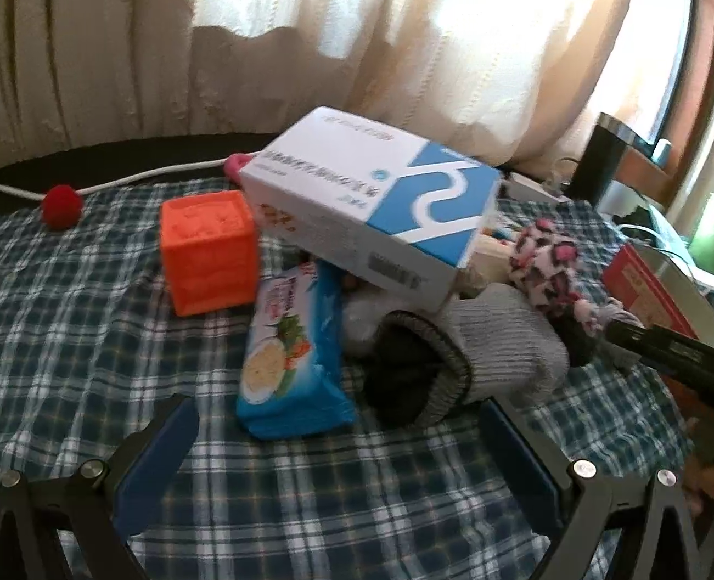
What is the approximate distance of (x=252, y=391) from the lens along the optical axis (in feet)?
0.454

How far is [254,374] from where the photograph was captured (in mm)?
144

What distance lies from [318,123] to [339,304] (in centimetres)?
9.8

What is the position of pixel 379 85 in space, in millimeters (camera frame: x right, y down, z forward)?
(34, -278, 399)

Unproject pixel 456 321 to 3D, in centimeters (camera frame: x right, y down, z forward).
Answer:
(4.7, 1.5, 15.2)

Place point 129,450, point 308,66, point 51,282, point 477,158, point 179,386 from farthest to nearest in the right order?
point 477,158
point 308,66
point 51,282
point 179,386
point 129,450

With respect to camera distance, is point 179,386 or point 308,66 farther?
point 308,66

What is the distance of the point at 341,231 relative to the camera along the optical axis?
141 mm

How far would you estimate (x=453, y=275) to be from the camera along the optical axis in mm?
127

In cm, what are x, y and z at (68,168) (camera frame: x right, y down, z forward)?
(-35.8, -15.8, 28.8)

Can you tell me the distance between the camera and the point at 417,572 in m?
0.103

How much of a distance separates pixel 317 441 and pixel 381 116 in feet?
1.396

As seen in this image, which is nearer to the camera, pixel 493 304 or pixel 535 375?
pixel 535 375

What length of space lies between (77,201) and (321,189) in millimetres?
233

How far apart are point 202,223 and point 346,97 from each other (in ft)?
1.113

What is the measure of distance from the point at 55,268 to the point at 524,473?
0.969 feet

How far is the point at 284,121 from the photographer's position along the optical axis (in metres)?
0.421

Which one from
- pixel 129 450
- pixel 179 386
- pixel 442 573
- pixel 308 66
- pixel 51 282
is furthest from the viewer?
pixel 308 66

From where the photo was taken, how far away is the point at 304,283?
168mm

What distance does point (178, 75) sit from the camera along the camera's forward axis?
316 millimetres

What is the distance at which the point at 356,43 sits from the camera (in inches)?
13.19

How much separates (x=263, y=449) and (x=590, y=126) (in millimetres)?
626

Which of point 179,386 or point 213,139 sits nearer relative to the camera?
point 179,386
